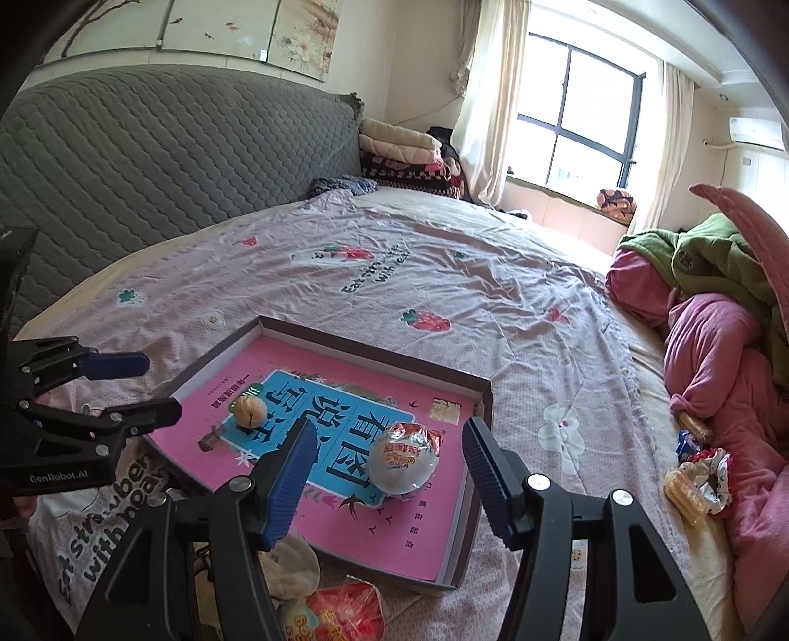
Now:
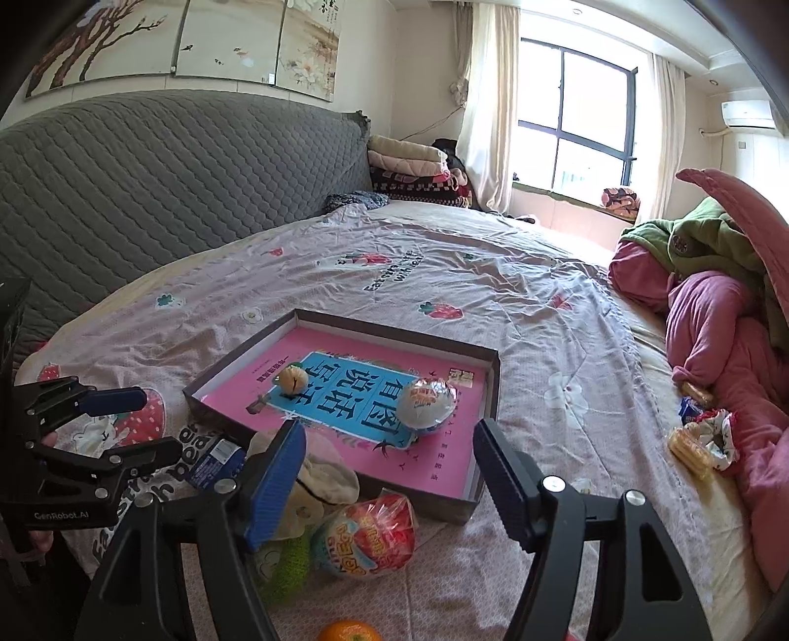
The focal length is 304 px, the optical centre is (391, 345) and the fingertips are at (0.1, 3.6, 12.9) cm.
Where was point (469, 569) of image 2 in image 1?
out of view
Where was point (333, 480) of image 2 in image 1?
[290, 564]
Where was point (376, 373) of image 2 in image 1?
[347, 402]
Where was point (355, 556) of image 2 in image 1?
out of view
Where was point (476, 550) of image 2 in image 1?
[452, 625]
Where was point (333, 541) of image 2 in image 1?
[291, 631]
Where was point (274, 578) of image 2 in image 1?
out of view
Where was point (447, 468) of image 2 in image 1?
[424, 535]
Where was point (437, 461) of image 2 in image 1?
[413, 524]
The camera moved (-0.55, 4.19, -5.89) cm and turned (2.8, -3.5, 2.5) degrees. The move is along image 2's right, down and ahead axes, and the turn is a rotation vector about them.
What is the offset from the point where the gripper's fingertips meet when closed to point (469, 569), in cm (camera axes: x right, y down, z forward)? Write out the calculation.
Match in image 1: out of view, so can't triangulate
Depth by eye ≈ 16.9 cm
Right of the camera ≈ 5.6 cm
Down from the camera ≈ 16.1 cm
Offset = (right, down, depth) - fingertips = (5.6, 16.1, 16.9) - (0.1, 3.6, 12.9) = (5.5, 12.5, 4.0) cm
Between the fingers? no
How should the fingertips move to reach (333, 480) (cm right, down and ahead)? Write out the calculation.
Match in image 1: (290, 564)
Lens distortion: too large to triangulate
Depth by eye ≈ 17.4 cm
Right of the camera ≈ -3.6 cm
Down from the camera ≈ 8.4 cm
Offset = (right, down, depth) - fingertips = (-3.6, 8.4, 17.4) - (0.1, 3.6, 12.9) = (-3.7, 4.8, 4.5) cm
Between the fingers? no
